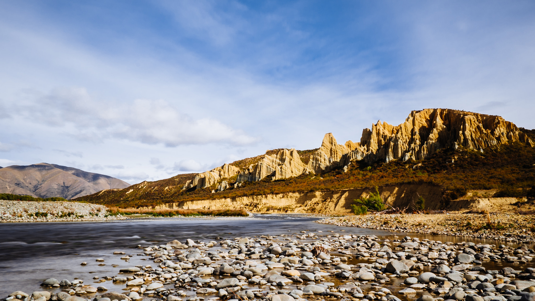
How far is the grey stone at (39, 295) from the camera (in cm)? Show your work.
Opposite edges: (31, 296), (50, 294)
Actual size ≈ 39.7 cm
Size in the image = √((50 - 31)² + (296 - 294)²) = 19 px
Focal length ≈ 280 px
Depth = focal length × actual size / size in the image = 280 × 39.7 / 19 = 585.1 cm
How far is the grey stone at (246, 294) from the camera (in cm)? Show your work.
Opposite edges: (237, 295), (253, 293)
Actual size ≈ 33.4 cm
Size in the image = √((253 - 237)² + (295 - 293)²) = 16 px
Depth = focal length × actual size / size in the image = 280 × 33.4 / 16 = 584.5 cm
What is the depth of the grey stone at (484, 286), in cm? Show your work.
Opposite edges: (475, 287), (492, 284)
Actual size ≈ 38.5 cm
Size in the image = √((492 - 475)² + (287 - 284)²) = 17 px
Depth = focal length × actual size / size in the image = 280 × 38.5 / 17 = 634.1 cm
